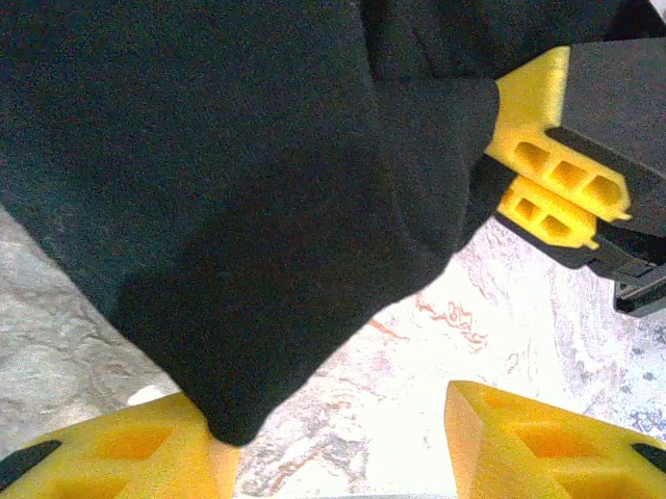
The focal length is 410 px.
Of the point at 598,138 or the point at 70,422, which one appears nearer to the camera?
the point at 70,422

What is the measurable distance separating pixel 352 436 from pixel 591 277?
26.7 cm

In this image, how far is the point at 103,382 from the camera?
0.300 feet

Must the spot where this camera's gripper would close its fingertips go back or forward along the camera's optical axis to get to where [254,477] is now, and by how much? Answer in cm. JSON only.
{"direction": "forward", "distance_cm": 3.3}

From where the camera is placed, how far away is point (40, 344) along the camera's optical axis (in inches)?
3.23

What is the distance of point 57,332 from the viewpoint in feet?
0.275

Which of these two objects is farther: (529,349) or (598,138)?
(529,349)

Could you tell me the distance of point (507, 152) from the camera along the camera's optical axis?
0.134m

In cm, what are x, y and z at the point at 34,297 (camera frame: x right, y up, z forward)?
(-6.0, -0.9, 8.0)

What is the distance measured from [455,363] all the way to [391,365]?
0.166ft

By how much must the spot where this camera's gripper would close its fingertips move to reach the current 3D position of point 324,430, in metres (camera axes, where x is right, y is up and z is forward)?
(-0.006, -0.029, 0.050)

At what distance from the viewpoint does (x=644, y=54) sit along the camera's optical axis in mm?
125

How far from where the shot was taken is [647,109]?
116 mm

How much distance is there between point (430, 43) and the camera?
0.427 ft

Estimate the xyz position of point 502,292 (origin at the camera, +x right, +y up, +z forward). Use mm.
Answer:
(88, -23, 219)

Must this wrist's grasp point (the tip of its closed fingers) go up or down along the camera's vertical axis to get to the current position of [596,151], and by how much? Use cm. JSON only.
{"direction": "up", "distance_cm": 6.3}

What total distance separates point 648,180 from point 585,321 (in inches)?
10.39

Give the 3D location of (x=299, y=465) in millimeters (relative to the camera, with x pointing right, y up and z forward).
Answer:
(-13, -73, 138)

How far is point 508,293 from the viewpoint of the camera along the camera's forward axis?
22.5 centimetres

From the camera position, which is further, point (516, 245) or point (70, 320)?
point (516, 245)

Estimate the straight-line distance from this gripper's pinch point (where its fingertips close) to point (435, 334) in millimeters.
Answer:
98

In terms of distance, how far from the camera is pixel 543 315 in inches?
10.52

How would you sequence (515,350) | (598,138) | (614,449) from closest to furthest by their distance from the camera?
(614,449) → (598,138) → (515,350)

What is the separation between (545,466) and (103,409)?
0.090m

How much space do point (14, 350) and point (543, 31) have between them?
17.6 centimetres

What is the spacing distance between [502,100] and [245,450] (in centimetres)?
13.7

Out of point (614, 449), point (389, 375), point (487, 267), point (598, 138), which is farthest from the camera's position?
point (487, 267)
